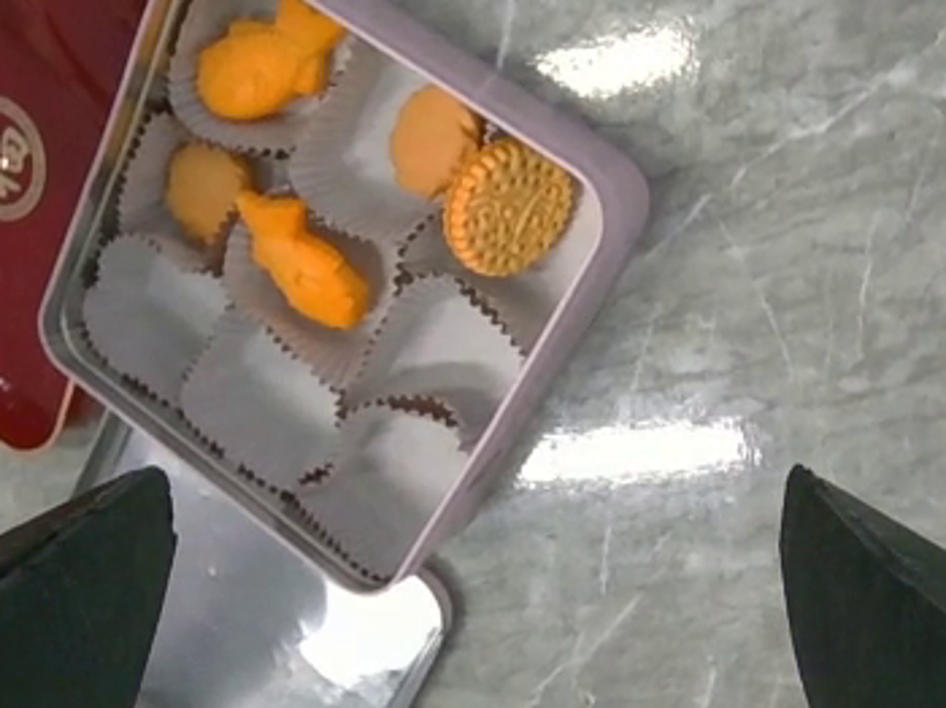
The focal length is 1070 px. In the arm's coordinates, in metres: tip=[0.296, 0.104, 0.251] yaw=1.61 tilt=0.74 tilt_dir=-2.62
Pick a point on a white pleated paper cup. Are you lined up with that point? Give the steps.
White pleated paper cup: at (350, 152)
Spot straight below the gripper: (774, 271)
Offset right in the picture: about -0.155 m
Offset up in the picture: about 0.039 m
Picture right, in the arm's axes = (cos(yaw), sin(yaw)) = (cos(1.61), sin(1.61)) = (-0.039, 0.999)
Picture up, in the arm's axes = (-sin(yaw), cos(yaw)) = (-0.999, -0.039)
Move = offset right * picture right + offset up * picture up = -0.155 * (-0.039, 0.999) + 0.039 * (-0.999, -0.039) = (-0.033, -0.156) m
New position = tip + move = (0.296, 0.104) + (-0.033, -0.156) = (0.263, -0.052) m
Distance to move = sqrt((-0.033)^2 + (-0.156)^2) = 0.159 m
Lined up (within 0.02 m)? 0.159 >= 0.02, so no
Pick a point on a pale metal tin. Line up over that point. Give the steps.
Pale metal tin: at (623, 225)
Spot straight below the gripper: (774, 271)
Offset right in the picture: about -0.044 m
Offset up in the picture: about 0.017 m
Picture right, in the arm's axes = (cos(yaw), sin(yaw)) = (cos(1.61), sin(1.61)) = (-0.039, 0.999)
Picture up, in the arm's axes = (-sin(yaw), cos(yaw)) = (-0.999, -0.039)
Move = offset right * picture right + offset up * picture up = -0.044 * (-0.039, 0.999) + 0.017 * (-0.999, -0.039) = (-0.015, -0.045) m
New position = tip + move = (0.296, 0.104) + (-0.015, -0.045) = (0.281, 0.059) m
Distance to move = sqrt((-0.015)^2 + (-0.045)^2) = 0.047 m
Lined up to begin with (within 0.02 m)? 0.047 >= 0.02, so no
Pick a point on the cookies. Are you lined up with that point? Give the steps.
Cookies: at (298, 266)
Spot straight below the gripper: (774, 271)
Offset right in the picture: about -0.168 m
Offset up in the picture: about -0.002 m
Picture right, in the arm's axes = (cos(yaw), sin(yaw)) = (cos(1.61), sin(1.61)) = (-0.039, 0.999)
Picture up, in the arm's axes = (-sin(yaw), cos(yaw)) = (-0.999, -0.039)
Move = offset right * picture right + offset up * picture up = -0.168 * (-0.039, 0.999) + (-0.002) * (-0.999, -0.039) = (0.009, -0.168) m
New position = tip + move = (0.296, 0.104) + (0.009, -0.168) = (0.305, -0.064) m
Distance to move = sqrt(0.009^2 + (-0.168)^2) = 0.168 m
Lined up (within 0.02 m)? 0.168 >= 0.02, so no
